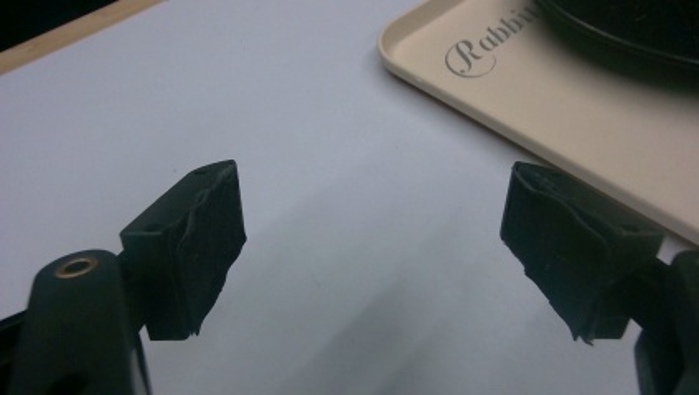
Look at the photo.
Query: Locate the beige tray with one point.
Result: (528, 106)
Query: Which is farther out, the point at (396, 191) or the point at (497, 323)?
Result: the point at (396, 191)
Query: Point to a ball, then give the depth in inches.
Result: I don't see a ball.
